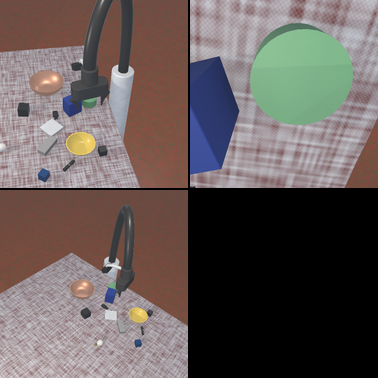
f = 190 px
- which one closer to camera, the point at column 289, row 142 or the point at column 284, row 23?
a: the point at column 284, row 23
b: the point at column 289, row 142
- a: the point at column 284, row 23
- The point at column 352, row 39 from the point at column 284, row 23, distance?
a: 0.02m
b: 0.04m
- b: 0.04m
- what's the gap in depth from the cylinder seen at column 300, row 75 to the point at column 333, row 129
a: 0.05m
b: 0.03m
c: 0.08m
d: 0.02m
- a: 0.05m
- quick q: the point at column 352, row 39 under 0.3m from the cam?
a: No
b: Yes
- b: Yes
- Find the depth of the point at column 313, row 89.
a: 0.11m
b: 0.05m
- a: 0.11m
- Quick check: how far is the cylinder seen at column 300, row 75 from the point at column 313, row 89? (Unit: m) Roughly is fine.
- 0.01m
